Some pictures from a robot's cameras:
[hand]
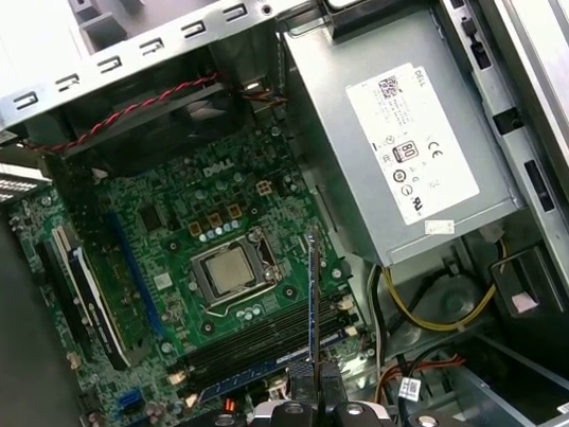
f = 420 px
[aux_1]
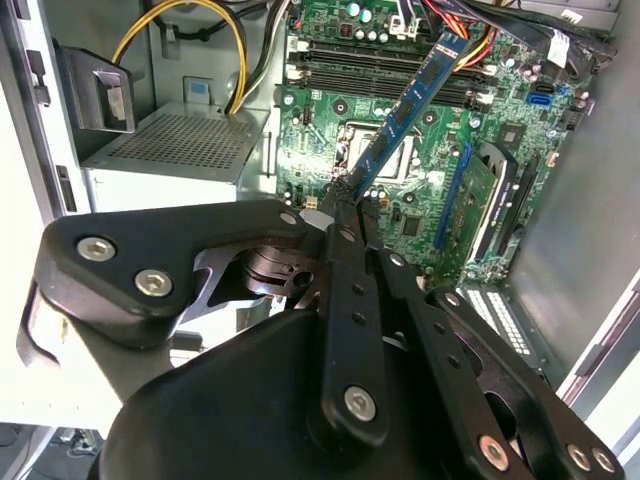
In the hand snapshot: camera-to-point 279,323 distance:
0.349 m
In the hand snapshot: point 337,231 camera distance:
0.360 m
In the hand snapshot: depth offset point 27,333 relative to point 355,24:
0.111 m
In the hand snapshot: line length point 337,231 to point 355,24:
0.185 m
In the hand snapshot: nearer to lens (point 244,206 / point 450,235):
Point 450,235
